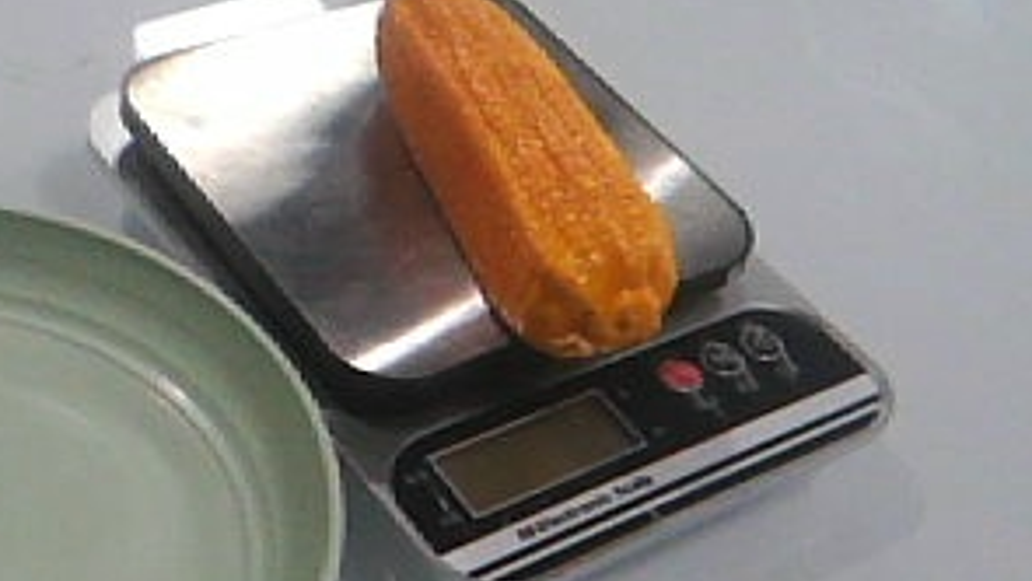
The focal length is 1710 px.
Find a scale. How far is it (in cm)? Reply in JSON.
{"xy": [526, 463], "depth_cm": 42.0}
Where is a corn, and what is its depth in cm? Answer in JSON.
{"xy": [557, 225], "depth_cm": 40.1}
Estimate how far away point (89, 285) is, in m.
0.450
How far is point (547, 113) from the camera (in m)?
0.427
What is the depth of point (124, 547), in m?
0.411
